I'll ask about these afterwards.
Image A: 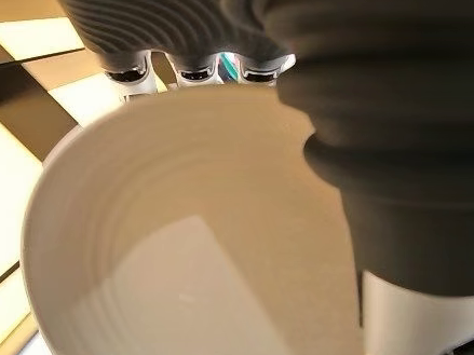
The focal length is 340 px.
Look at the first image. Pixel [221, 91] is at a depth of 0.111 m.
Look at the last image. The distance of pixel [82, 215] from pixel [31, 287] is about 0.044 m.
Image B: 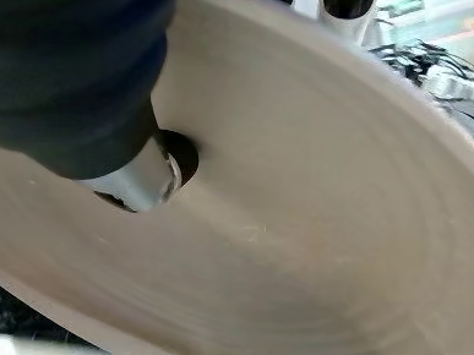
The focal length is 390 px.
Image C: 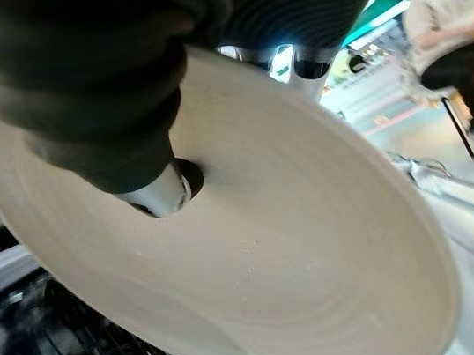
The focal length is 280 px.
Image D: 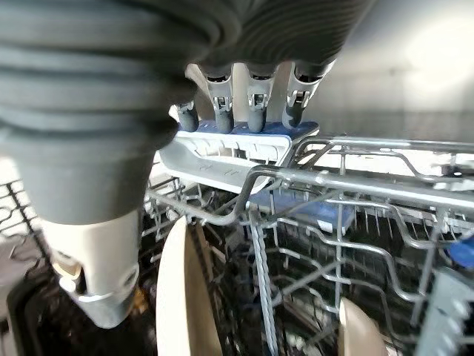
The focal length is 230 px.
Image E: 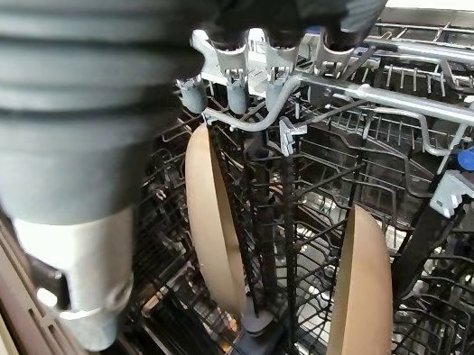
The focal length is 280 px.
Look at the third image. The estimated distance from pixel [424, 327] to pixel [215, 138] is 0.100 m.
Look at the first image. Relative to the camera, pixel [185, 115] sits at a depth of 0.120 m.
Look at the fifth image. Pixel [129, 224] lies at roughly 0.070 m from the camera.
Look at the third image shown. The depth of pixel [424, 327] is 0.101 m.
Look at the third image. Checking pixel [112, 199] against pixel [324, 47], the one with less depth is pixel [324, 47].
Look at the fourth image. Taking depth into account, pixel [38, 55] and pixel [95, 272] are 0.053 m apart.
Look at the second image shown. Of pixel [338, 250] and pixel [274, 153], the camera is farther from pixel [338, 250].
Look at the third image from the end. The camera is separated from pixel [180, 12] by 0.050 m.
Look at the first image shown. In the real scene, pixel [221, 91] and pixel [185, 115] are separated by 0.017 m, point to point.
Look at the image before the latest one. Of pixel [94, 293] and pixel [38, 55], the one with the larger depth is pixel [94, 293].
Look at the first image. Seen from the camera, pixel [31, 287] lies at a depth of 0.151 m.
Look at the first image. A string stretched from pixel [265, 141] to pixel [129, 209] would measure 0.075 m.
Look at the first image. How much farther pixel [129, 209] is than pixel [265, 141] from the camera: 0.036 m.
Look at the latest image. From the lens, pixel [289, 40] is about 0.118 m away.
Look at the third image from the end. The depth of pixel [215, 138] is 0.099 m.
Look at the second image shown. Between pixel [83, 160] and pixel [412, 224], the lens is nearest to pixel [83, 160].
